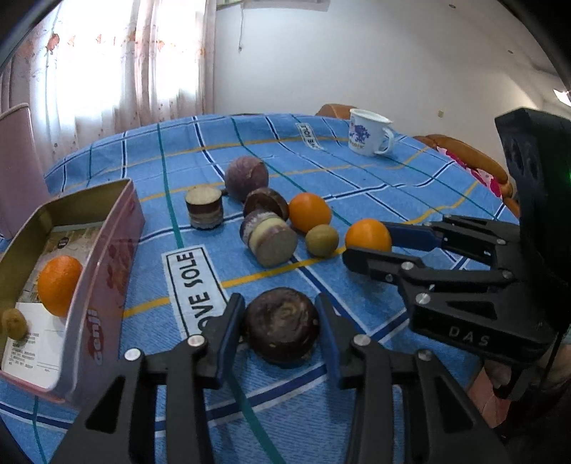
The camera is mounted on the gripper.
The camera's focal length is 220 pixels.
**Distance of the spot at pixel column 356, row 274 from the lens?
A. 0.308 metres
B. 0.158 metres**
B. 0.158 metres

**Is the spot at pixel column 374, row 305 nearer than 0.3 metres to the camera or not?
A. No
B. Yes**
B. Yes

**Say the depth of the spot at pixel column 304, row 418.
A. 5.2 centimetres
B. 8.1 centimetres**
B. 8.1 centimetres

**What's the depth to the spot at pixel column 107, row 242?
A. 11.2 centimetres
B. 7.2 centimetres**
A. 11.2 centimetres

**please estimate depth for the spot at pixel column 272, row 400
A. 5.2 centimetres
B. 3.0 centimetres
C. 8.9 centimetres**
C. 8.9 centimetres

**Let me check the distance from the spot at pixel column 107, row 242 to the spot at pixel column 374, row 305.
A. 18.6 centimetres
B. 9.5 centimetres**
A. 18.6 centimetres

